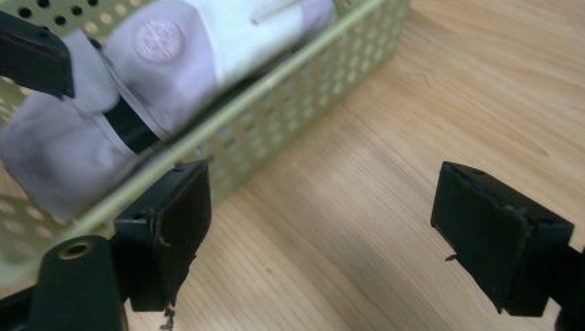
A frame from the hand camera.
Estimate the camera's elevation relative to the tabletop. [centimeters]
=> approximately 19.7 centimetres
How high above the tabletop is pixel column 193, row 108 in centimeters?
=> approximately 5.4 centimetres
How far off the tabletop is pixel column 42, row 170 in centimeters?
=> approximately 6.3 centimetres
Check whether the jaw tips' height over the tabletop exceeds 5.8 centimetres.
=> yes
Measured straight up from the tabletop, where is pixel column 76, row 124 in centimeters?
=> approximately 6.7 centimetres
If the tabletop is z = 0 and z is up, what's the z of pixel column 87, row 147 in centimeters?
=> approximately 6.2 centimetres
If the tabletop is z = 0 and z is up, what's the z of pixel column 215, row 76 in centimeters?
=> approximately 6.1 centimetres
